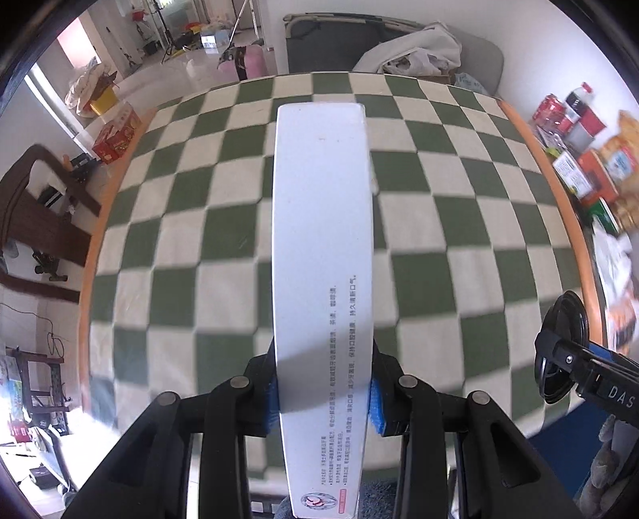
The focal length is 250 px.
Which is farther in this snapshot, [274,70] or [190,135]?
[274,70]

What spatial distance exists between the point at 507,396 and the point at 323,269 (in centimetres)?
32.6

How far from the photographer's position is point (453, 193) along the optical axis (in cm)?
31.4

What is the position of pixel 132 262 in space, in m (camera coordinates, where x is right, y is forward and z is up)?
(-0.285, 0.294, -0.001)

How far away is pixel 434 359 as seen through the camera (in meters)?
0.240

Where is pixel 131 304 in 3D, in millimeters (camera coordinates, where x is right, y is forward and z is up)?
(-271, 272, -61)

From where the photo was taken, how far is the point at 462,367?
0.233 metres

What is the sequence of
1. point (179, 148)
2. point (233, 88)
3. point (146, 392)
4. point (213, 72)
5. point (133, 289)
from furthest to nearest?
1. point (213, 72)
2. point (233, 88)
3. point (179, 148)
4. point (133, 289)
5. point (146, 392)

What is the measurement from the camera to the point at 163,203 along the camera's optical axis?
328 millimetres

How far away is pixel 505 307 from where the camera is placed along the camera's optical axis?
0.834 ft

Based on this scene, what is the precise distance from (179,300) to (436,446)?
0.310 meters

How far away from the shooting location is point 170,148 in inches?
14.70

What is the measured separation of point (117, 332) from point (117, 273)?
3.63 inches

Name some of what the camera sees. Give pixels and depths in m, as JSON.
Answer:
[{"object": "white carton", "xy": [322, 247], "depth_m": 0.087}]

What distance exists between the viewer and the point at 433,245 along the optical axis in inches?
11.28

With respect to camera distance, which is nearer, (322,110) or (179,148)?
(322,110)

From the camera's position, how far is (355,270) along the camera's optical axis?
0.284ft

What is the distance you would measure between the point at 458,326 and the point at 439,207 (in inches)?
6.33
